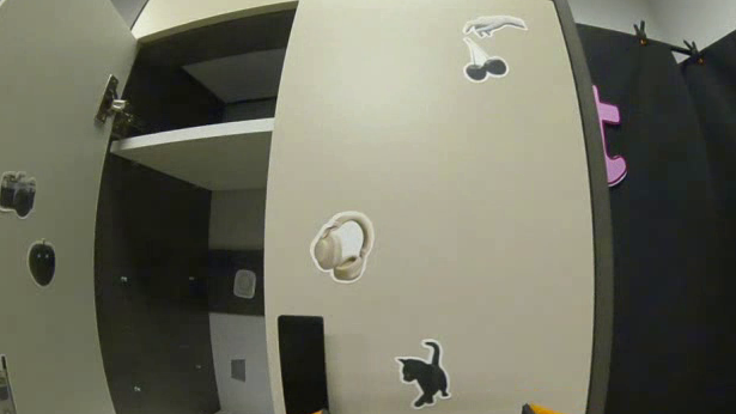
### How distant is the point at (540,292) from the white shelf seen at (196,150)?
39.0 centimetres

### How distant is the point at (231,181) from the point at (656,101)?
98.0 centimetres

### How distant is the point at (438,244) from the point at (494,266)?
4.4 centimetres

### How distant is the point at (446,114) from the point at (409,65)?
6.3 centimetres

### what is distance of the white shelf seen at (196,150) to the camera
40.9 centimetres

